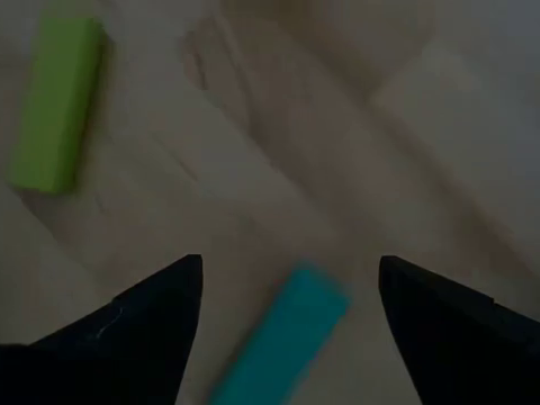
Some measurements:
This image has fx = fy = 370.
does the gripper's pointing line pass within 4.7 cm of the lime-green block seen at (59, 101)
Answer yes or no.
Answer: no
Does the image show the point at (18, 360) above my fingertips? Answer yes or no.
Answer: no
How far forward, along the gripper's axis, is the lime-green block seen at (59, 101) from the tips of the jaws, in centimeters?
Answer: 6 cm
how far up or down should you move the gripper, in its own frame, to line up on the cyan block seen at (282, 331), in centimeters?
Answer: 4 cm down
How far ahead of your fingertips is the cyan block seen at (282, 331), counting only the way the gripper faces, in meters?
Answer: 0.02 m
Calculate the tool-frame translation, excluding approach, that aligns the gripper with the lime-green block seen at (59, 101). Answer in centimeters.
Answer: 9 cm to the left; 4 cm up
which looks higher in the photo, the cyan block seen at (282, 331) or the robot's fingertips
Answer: the robot's fingertips
